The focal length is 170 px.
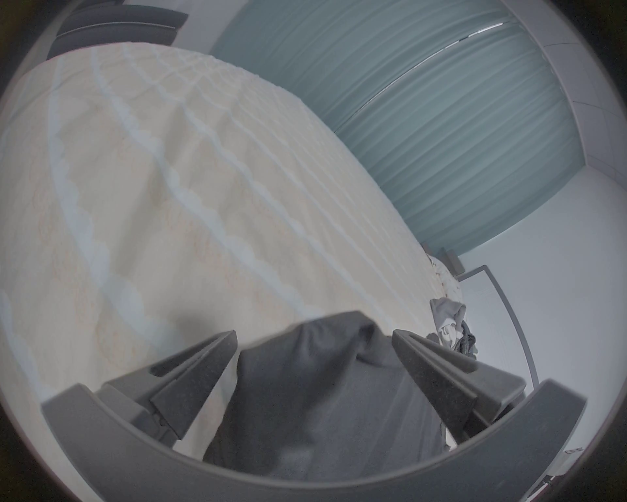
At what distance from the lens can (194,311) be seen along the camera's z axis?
3.16 inches

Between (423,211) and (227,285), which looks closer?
(227,285)

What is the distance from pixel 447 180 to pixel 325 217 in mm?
1535

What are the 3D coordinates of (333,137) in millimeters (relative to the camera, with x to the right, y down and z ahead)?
(113, -617, 812)

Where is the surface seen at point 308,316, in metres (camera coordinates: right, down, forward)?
(-0.004, 0.055, 0.138)

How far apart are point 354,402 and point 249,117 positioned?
41.2cm

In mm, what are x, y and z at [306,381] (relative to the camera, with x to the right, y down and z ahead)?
(-4, 89, 98)

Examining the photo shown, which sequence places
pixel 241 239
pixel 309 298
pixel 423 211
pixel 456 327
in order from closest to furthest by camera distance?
pixel 241 239 < pixel 309 298 < pixel 456 327 < pixel 423 211

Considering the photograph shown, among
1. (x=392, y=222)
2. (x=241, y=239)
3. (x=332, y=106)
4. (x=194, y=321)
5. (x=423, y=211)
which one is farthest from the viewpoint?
(x=423, y=211)

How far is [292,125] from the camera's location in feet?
1.27

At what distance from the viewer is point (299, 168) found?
0.885ft

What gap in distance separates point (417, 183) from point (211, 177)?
1.57 metres

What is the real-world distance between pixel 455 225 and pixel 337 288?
5.819ft

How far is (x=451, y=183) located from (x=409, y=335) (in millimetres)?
1671

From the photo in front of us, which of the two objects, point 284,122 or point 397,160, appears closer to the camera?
point 284,122

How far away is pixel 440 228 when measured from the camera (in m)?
1.39

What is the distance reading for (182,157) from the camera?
4.47 inches

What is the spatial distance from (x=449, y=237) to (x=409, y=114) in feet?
3.87

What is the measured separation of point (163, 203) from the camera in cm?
9.0

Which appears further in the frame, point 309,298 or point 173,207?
point 309,298

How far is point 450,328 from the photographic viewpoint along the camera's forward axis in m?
0.45

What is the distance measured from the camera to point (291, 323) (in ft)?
0.40

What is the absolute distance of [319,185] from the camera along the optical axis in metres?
0.29
